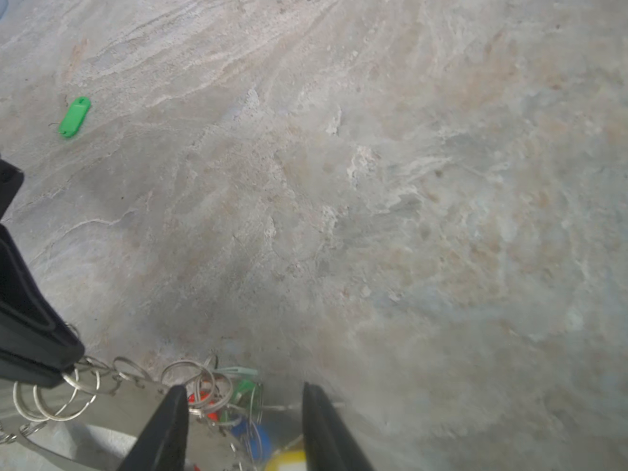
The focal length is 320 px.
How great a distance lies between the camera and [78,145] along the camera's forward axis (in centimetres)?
27.1

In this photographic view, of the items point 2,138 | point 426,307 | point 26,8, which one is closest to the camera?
point 426,307

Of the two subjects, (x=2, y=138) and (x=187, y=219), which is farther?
(x=2, y=138)

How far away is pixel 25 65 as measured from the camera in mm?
320

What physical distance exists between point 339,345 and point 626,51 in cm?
25.7

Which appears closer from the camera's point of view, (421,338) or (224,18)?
(421,338)

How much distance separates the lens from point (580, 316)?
7.95 inches

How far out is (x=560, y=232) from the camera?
0.217 m

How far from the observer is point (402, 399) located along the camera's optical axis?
192 millimetres

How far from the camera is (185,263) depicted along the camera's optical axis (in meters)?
0.223

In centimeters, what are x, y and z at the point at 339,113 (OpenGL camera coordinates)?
(1.7, 8.9, -25.5)

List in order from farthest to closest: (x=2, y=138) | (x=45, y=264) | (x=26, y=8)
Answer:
1. (x=26, y=8)
2. (x=2, y=138)
3. (x=45, y=264)

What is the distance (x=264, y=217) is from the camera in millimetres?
231

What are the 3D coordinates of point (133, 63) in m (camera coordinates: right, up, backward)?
(-0.191, 0.171, -0.300)

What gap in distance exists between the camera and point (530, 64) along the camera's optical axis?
255 millimetres

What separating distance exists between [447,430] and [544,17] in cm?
27.2

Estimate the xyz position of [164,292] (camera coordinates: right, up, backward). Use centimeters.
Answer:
(-10.9, -3.9, -21.7)

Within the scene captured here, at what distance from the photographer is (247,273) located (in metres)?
0.218

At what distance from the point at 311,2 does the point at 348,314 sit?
0.269 meters

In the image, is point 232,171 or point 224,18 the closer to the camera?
point 232,171

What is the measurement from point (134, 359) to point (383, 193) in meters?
0.201

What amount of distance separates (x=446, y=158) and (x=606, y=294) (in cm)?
10.3

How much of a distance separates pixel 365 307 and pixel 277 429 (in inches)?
3.28
